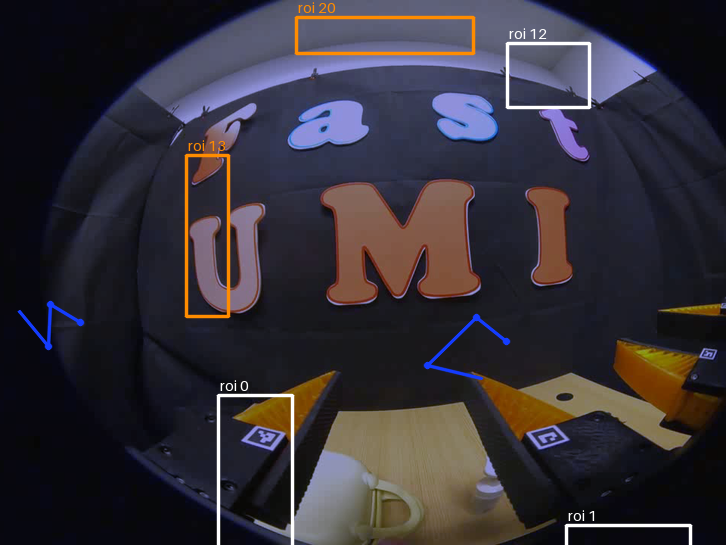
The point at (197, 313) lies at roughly 0.253m from the camera.
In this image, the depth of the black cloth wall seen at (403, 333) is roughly 0.225m.
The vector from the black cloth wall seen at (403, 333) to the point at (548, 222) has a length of 0.216m.
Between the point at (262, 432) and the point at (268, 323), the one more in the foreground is the point at (262, 432).
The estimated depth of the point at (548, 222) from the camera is 0.209m.
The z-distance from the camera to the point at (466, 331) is 0.219m.
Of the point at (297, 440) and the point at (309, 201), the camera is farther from the point at (309, 201).
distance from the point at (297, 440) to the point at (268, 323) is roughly 0.187m
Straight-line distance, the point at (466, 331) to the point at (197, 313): 0.319m.
